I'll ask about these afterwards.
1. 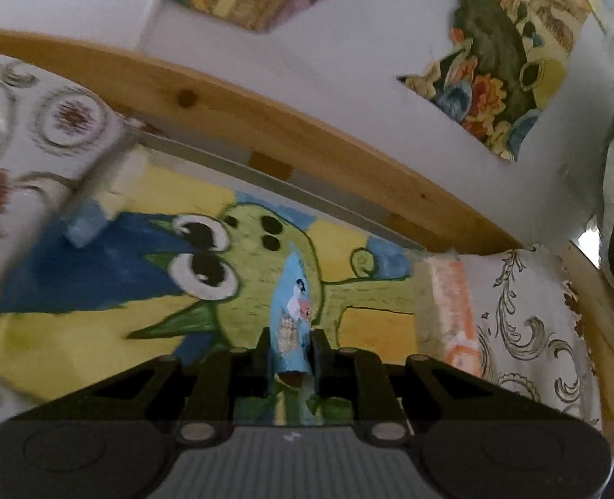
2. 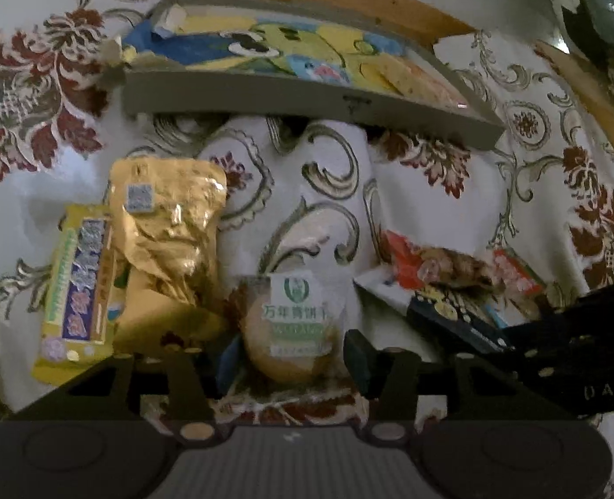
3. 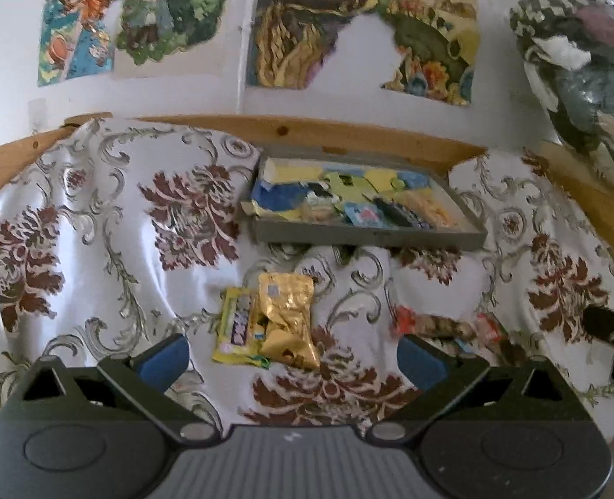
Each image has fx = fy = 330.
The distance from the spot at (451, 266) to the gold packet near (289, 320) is 25.1 centimetres.
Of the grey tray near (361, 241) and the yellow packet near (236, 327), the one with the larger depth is the grey tray.
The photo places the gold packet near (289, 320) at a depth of 33.3 centimetres.
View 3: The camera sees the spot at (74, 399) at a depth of 5.8 centimetres.
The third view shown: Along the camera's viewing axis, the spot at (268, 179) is 55.7 centimetres out.
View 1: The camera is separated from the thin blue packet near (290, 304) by 14.7 centimetres.
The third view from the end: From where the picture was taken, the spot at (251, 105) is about 29.6 centimetres away.
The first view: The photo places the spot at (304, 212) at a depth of 34.6 centimetres.
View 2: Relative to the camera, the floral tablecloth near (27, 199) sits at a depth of 14.3 centimetres.
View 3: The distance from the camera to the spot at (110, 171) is 36.9 centimetres.
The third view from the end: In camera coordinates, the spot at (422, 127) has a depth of 39.5 centimetres.
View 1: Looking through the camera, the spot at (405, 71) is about 35.0 centimetres away.
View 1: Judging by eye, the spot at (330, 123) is 38.0 centimetres from the camera.
